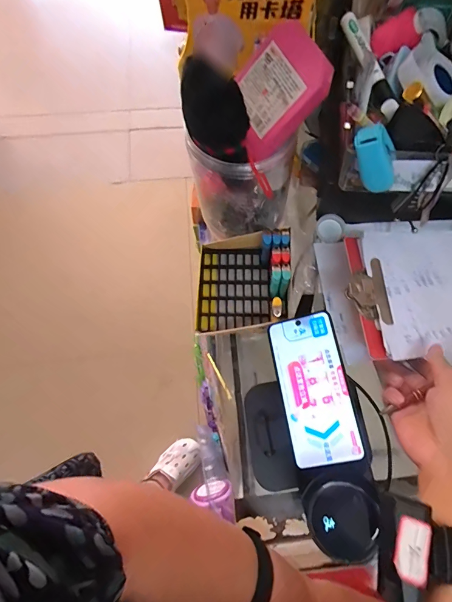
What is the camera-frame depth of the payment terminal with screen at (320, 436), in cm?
39.4
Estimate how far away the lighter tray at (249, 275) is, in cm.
46.2
